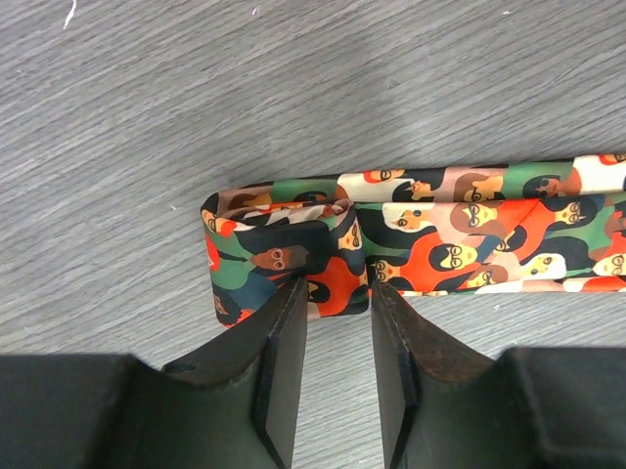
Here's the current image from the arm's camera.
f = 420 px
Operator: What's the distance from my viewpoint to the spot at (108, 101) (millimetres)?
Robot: 160 millimetres, roughly.
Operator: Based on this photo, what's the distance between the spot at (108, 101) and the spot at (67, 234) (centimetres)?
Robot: About 5.5 centimetres apart.
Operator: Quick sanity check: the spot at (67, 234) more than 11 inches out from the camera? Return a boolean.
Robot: false
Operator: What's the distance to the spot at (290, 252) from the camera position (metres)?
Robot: It's about 0.137 metres away.
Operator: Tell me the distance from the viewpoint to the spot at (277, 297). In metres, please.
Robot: 0.123 metres from the camera.
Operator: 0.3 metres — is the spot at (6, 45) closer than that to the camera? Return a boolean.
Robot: true
